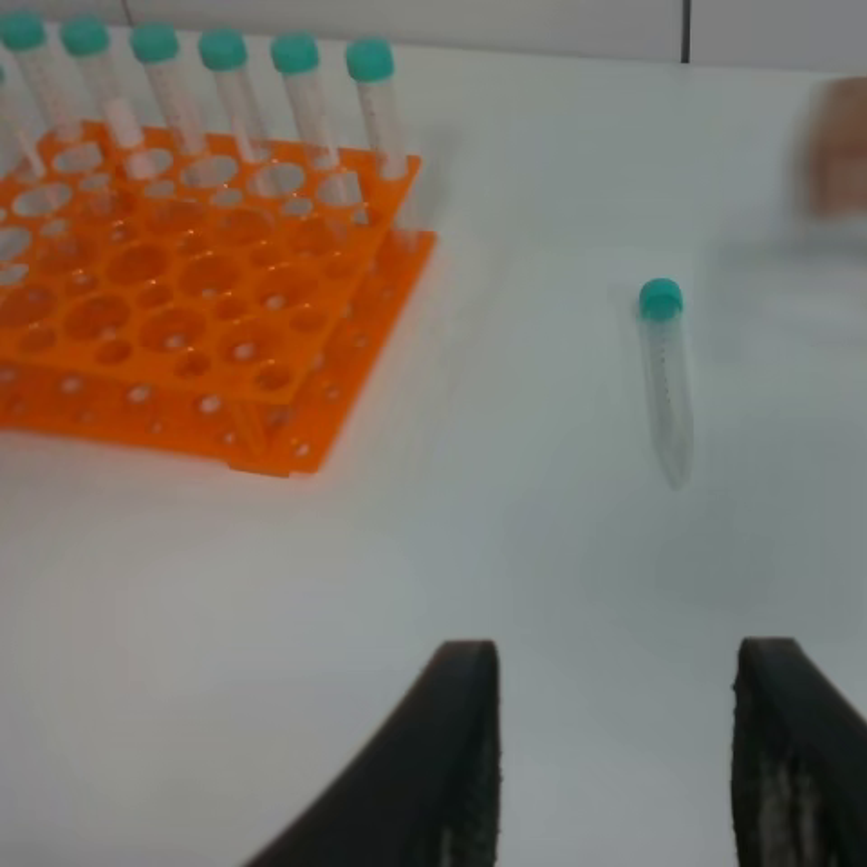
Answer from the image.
> In the frame, is the rack located at (183, 307) left or right of the gripper jaws?
left
> Quick question: if the gripper goes left, does it move toward the tube? (yes/no)
No.
